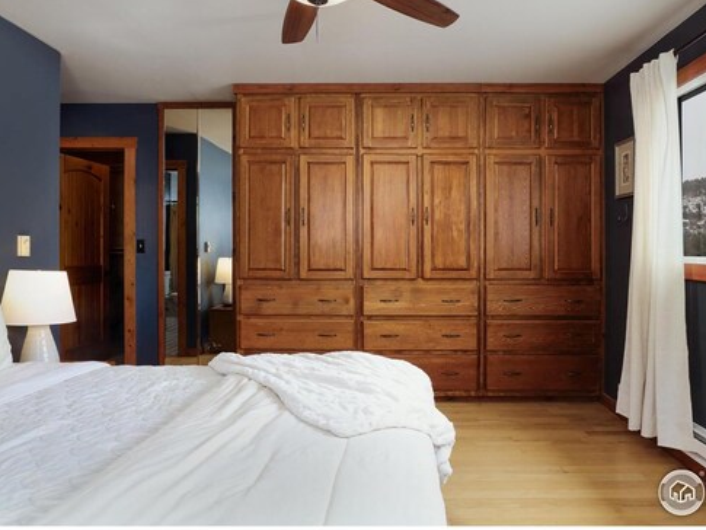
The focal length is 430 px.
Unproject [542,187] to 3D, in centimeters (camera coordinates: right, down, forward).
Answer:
(143, -59, 319)

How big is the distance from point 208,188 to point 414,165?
1.81 m

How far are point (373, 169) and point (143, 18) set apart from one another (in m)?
1.68

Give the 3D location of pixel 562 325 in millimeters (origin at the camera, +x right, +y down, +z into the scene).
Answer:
(1565, 447, 3189)

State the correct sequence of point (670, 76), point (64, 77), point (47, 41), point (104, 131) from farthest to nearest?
point (104, 131)
point (64, 77)
point (47, 41)
point (670, 76)

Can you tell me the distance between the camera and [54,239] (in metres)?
2.79

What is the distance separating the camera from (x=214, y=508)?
0.76m

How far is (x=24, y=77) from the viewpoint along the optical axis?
8.14 ft

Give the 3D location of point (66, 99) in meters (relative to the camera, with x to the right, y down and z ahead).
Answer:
(-2.36, -1.37, 3.64)

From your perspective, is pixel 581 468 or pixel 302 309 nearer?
pixel 581 468

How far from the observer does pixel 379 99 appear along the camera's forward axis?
3.22 meters

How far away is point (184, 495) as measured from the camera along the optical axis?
0.79m

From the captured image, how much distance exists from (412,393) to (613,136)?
2727 mm

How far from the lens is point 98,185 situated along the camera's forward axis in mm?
4391

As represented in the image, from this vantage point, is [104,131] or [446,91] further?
[104,131]

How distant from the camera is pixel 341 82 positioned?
10.4ft

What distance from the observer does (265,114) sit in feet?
10.7

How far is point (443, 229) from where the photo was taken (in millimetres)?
3233

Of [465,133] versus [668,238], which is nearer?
[668,238]

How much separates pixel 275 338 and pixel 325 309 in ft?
1.40

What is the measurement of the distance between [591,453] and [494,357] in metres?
0.96

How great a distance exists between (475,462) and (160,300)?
9.28ft

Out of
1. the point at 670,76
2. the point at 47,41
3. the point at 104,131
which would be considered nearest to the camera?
the point at 670,76
